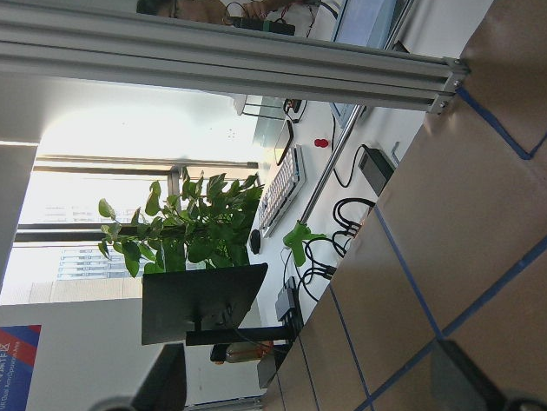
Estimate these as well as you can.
The point at x=480, y=261 and the point at x=120, y=240: which is further from the camera? Tell me briefly. -> I'd go with the point at x=120, y=240.
What's the distance to the point at x=478, y=207 from the camera position? Tell me briefly. -> It's roughly 475 mm from the lens.
I need the actual distance from the point at x=470, y=261 to the point at x=120, y=240, not the on-screen one. Tell me briefly. -> 2823 mm or so.
the depth at the point at x=326, y=134? Tell me briefly. -> About 1033 mm.
How far does the camera sit from the point at x=428, y=194? Tell me briefly. -> 560 mm, roughly.
Camera distance of the point at x=306, y=313? Tell me briefly. -> 1142 mm.
